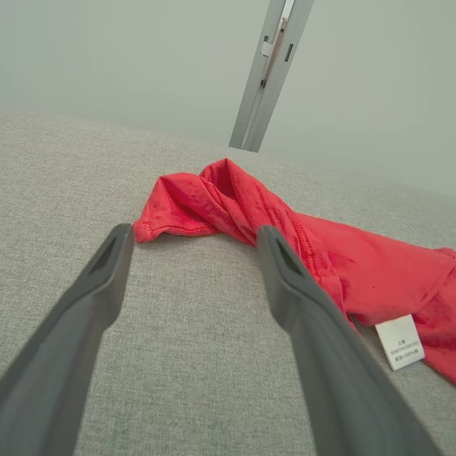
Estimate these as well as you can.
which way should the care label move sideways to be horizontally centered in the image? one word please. left
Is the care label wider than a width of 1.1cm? yes
